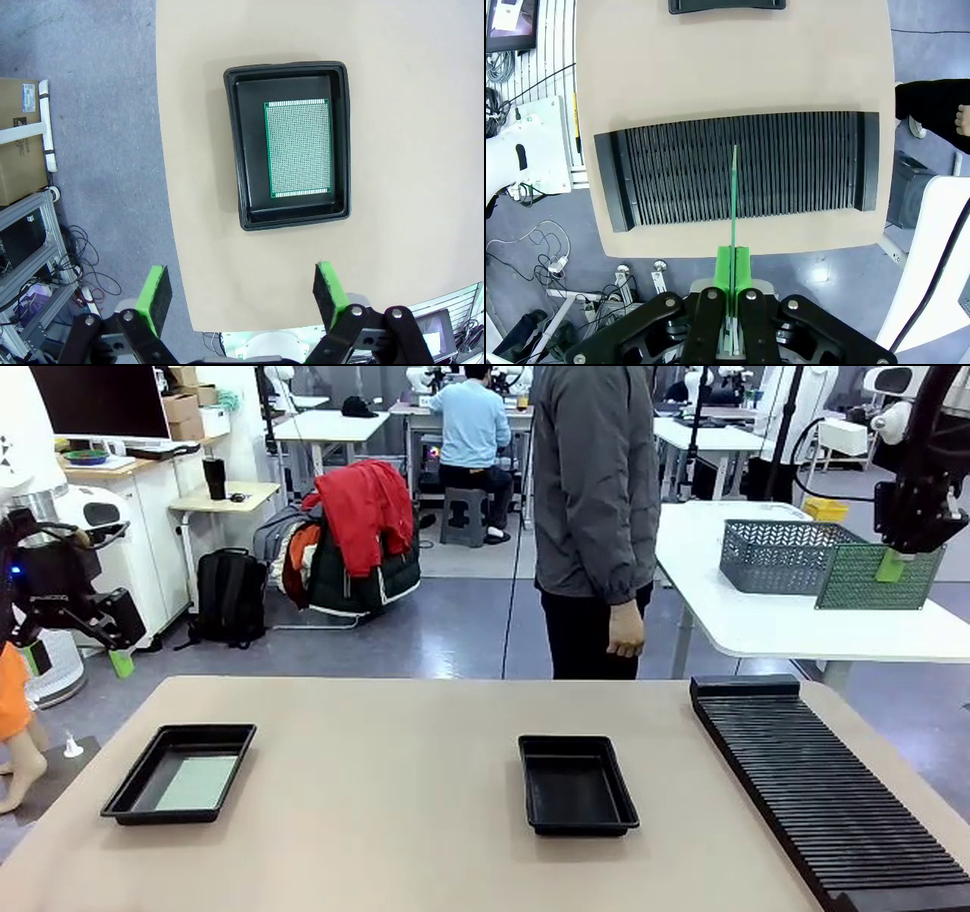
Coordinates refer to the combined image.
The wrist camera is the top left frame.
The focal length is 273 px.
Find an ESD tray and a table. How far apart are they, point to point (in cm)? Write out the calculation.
ESD tray: at (249, 167), depth ≈ 33.5 cm
Table: at (393, 114), depth ≈ 31.7 cm
Gap across the image ≈ 20.6 cm
Depth gap = 33.5 - 31.7 = 1.8 cm
Straight-line distance = √(gap across the image² + depth gap²) = √(20.6² + 1.8²) = 20.7 cm
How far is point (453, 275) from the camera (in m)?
0.399
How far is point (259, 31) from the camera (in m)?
0.289
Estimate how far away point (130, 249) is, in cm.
136.1
